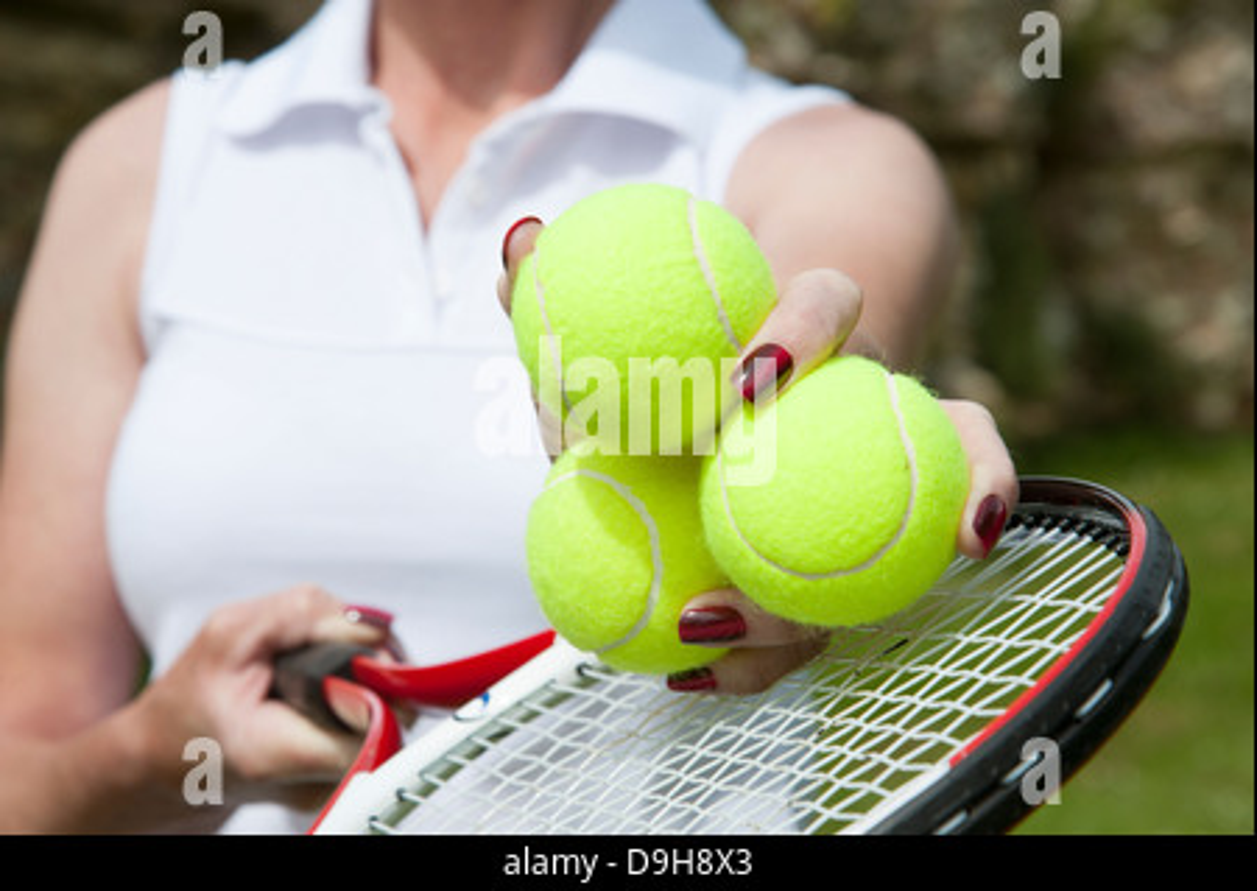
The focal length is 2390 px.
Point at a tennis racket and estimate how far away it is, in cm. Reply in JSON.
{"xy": [828, 722], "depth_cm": 70.0}
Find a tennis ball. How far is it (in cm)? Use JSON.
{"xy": [836, 495], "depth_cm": 66.2}
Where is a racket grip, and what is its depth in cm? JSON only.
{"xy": [311, 677], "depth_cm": 81.5}
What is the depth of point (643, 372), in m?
0.670
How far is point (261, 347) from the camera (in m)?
0.881
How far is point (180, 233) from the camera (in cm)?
90.8
